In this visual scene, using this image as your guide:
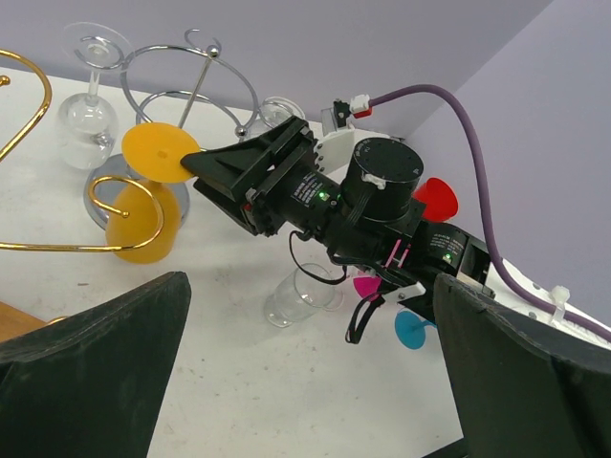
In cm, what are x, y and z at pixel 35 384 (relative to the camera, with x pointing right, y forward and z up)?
(-4.7, 7.3, -2.7)

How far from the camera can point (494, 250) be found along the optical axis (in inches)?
13.90

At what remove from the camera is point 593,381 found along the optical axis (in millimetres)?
58

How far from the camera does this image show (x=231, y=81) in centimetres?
79.2

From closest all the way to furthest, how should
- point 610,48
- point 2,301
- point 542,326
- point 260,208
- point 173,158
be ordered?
1. point 542,326
2. point 260,208
3. point 173,158
4. point 2,301
5. point 610,48

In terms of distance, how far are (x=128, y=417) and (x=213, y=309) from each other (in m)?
0.526

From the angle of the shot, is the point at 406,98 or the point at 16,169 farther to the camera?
the point at 406,98

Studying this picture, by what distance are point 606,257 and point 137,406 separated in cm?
84.4

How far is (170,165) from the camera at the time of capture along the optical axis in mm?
411

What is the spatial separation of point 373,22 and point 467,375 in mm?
758

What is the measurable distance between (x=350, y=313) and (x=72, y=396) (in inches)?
26.64

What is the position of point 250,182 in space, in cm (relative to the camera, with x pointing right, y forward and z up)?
(-4.9, 38.1, 4.3)

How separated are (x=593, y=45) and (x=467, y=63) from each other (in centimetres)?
24.3

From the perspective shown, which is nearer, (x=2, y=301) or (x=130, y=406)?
(x=130, y=406)

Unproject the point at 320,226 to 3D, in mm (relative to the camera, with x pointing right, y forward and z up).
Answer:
(14, 368, 2)

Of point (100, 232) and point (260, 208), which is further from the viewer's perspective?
point (100, 232)

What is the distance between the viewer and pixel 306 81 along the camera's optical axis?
0.840m

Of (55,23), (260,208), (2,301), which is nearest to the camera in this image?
(260,208)

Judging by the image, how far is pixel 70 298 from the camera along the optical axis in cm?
53.4

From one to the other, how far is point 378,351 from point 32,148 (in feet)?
2.056

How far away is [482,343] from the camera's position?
100mm

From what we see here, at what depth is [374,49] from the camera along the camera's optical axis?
803 millimetres

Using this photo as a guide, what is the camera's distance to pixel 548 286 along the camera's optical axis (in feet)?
2.634
